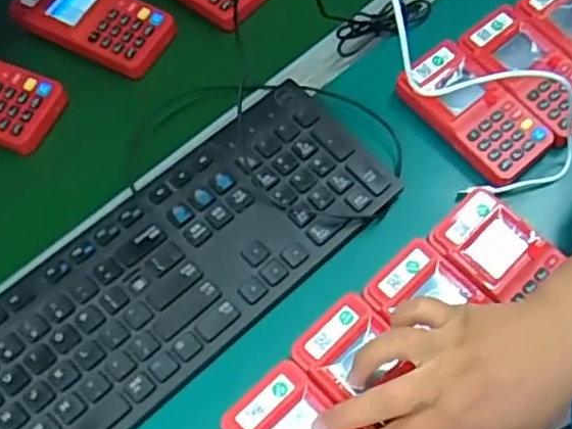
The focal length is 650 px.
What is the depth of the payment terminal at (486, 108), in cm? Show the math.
Edges: (417, 59), (530, 167)
Physical span ≈ 12.2 cm
Apparent span = √((530 - 417)² + (167 - 59)²) = 156 px
Depth = focal length · physical span / apparent span = 650 · 12.2 / 156 = 50.8 cm
